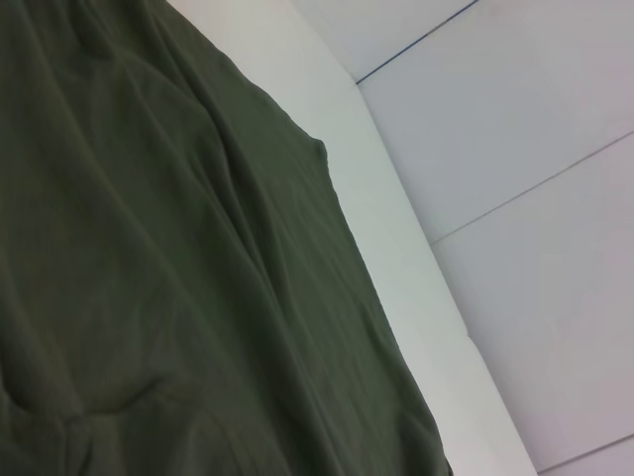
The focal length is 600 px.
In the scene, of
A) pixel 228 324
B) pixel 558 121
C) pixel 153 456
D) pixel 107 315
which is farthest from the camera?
pixel 558 121

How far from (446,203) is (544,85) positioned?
0.249 m

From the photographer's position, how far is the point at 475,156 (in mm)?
1029

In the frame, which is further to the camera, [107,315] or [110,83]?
[110,83]

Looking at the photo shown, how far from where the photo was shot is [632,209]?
87.5cm

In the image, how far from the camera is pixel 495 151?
3.321ft

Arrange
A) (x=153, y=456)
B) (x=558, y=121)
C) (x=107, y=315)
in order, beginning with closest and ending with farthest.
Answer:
(x=153, y=456), (x=107, y=315), (x=558, y=121)

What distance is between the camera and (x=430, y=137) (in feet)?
3.557

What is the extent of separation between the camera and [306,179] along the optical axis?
562 mm

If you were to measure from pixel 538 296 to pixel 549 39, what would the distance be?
44.6 centimetres

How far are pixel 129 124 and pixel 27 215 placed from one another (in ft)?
0.335

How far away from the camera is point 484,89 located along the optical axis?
105.8 centimetres

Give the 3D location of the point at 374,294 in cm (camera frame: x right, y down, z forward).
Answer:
(6.0, 4.8, 56.0)

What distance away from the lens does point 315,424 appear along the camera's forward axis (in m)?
0.303

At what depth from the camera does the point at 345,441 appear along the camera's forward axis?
35.5cm

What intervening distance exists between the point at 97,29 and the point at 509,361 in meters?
0.749

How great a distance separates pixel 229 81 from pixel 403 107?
0.678 meters

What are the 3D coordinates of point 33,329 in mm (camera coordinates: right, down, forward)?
(-89, 28, 195)

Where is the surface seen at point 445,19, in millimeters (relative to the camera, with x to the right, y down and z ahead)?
(251, -416, 1135)

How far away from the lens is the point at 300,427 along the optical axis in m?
0.300

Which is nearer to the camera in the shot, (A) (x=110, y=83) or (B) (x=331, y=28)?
(A) (x=110, y=83)

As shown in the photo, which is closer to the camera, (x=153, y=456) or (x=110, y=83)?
(x=153, y=456)

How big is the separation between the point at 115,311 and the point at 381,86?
1010mm
